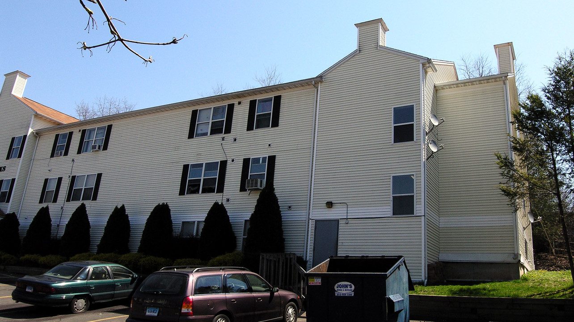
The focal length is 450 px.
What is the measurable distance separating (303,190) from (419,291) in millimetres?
6464

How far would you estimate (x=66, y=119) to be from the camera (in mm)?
30391

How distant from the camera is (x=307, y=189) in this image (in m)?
17.6

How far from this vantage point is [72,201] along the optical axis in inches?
943

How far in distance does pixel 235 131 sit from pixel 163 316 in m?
12.9

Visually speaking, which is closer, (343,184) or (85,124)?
(343,184)

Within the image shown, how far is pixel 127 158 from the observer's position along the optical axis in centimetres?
2306

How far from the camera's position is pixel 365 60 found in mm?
18203

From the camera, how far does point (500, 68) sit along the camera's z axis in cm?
1938

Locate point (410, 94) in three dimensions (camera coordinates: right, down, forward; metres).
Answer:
(4.62, -2.48, 16.72)

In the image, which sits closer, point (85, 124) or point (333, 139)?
point (333, 139)

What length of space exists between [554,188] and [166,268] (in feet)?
38.9

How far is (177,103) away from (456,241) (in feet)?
46.9

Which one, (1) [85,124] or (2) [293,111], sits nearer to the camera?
(2) [293,111]

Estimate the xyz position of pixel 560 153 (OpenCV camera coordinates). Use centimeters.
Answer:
(831, -24, 1356)

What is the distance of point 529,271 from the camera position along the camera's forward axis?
59.5ft

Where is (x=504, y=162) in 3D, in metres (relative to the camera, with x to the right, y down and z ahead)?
(7.07, 0.05, 14.52)

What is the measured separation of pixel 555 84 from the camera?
46.4 ft

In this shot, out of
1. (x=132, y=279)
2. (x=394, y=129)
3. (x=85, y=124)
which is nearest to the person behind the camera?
(x=132, y=279)

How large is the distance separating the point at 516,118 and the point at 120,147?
18697 millimetres

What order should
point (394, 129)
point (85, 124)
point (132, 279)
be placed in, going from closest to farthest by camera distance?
point (132, 279) < point (394, 129) < point (85, 124)

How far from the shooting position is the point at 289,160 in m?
18.5

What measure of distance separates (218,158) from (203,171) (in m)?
0.97
